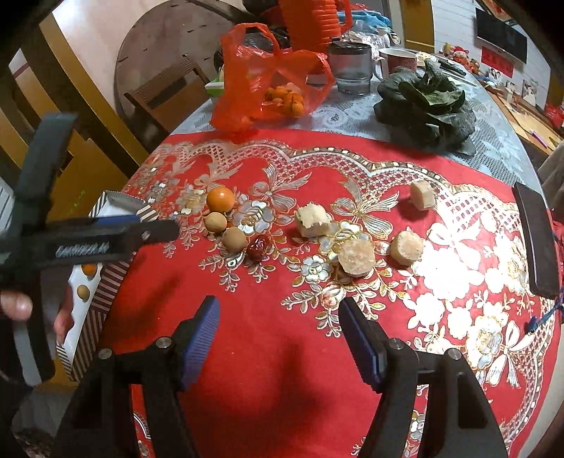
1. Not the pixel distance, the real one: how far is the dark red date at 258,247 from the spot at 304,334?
The actual distance between the dark red date at 258,247 and the spot at 304,334 is close to 8.9 centimetres.
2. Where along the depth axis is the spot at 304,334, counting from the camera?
In camera coordinates, the spot at 304,334 has a depth of 16.9 centimetres.
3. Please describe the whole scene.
A table with a red floral cloth has several small round food items scattered on it, in tan, beige, orange and dark red. Two dark gripper fingers reach in from the bottom, and a hand with another black device is at the left. An orange plastic bag, a glass jar and a dark green leafy-looking bundle sit toward the back.
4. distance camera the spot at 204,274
The picture puts the spot at 204,274 at a depth of 22.3 centimetres.
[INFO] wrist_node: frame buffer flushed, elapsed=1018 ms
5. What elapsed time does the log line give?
The log line gives an elapsed time of 1018 ms.
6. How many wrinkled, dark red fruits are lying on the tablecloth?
Just one
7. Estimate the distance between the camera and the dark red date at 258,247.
The dark red date at 258,247 lies at roughly 20.2 centimetres from the camera.
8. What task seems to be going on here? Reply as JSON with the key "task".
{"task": "handling small food items on a table with grippers"}
